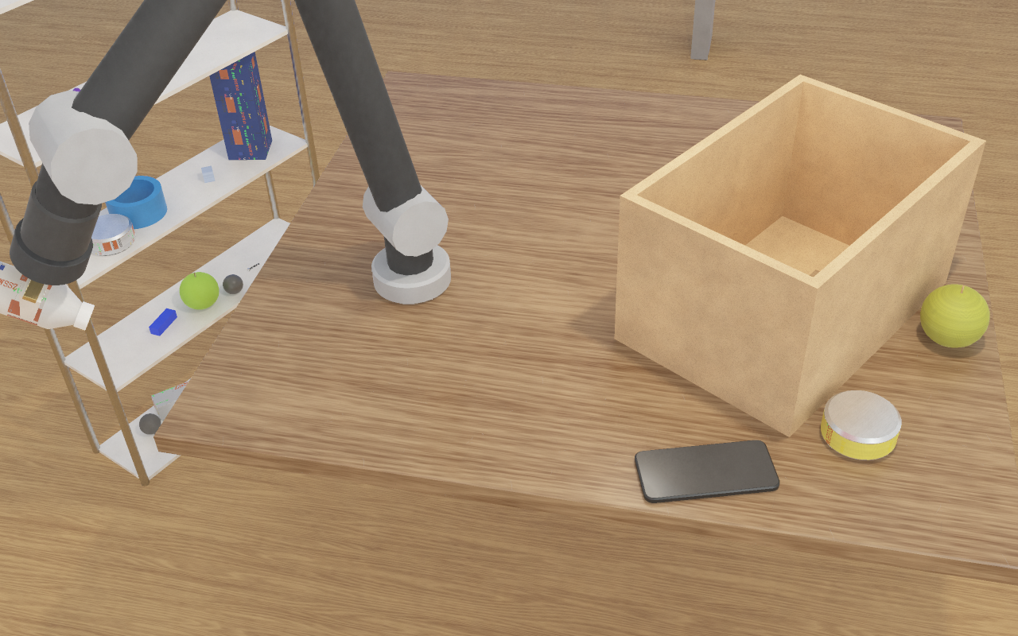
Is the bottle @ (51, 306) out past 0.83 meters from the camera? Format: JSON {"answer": true}
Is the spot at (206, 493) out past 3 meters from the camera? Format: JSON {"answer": false}
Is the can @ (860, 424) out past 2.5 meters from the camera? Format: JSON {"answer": false}
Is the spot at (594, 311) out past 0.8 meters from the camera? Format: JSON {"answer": true}
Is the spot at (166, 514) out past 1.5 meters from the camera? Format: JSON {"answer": true}
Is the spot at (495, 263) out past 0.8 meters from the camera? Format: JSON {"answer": true}
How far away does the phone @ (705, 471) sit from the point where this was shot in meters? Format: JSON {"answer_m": 1.23}
